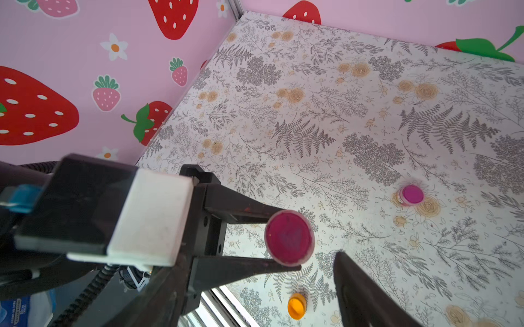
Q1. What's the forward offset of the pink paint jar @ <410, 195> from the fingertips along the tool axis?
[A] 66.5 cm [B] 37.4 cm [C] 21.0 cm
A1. [C] 21.0 cm

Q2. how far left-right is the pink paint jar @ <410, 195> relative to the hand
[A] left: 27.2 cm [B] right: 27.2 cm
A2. [B] right: 27.2 cm

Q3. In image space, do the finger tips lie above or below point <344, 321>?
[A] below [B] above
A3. [B] above

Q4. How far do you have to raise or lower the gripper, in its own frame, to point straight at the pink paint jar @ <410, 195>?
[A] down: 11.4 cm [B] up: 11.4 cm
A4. [A] down: 11.4 cm

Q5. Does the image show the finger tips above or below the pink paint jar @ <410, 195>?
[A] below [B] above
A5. [A] below

